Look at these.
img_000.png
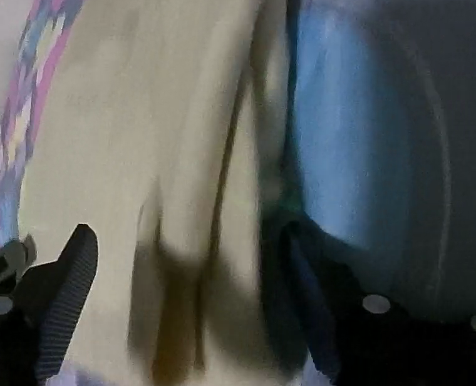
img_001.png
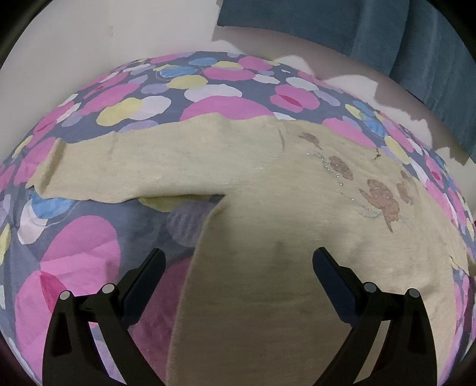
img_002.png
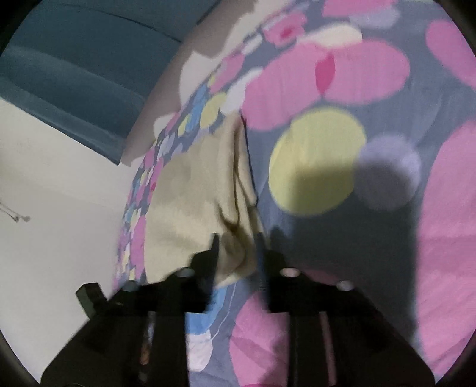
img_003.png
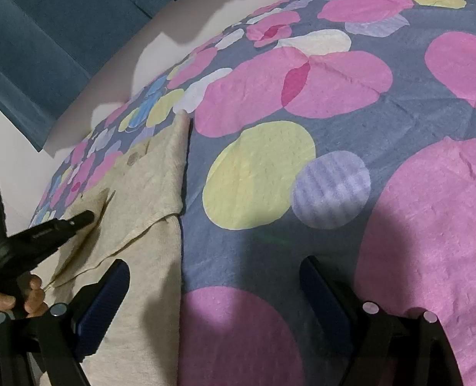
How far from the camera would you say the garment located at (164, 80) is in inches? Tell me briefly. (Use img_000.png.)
Around 6.0in.
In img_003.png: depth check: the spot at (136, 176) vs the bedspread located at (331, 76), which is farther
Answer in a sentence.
It's the spot at (136, 176).
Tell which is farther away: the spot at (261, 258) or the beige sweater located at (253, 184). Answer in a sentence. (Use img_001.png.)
That's the beige sweater located at (253, 184).
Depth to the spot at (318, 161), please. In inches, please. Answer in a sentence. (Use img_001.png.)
That's 9.4in.
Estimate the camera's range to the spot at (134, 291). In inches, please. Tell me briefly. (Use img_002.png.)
Somewhere near 2.5in.
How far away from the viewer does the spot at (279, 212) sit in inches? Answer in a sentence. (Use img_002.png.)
The depth is 5.8in.
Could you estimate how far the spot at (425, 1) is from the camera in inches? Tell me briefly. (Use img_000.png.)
About 3.9in from the camera.
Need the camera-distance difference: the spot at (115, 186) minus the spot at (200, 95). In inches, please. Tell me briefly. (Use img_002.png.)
About 17.4in further away.
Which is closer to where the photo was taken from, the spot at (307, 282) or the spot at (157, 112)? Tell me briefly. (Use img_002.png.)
The spot at (307, 282), it seems.
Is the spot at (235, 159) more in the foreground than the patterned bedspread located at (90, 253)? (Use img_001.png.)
no
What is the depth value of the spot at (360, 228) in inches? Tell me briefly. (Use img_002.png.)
3.5in from the camera.
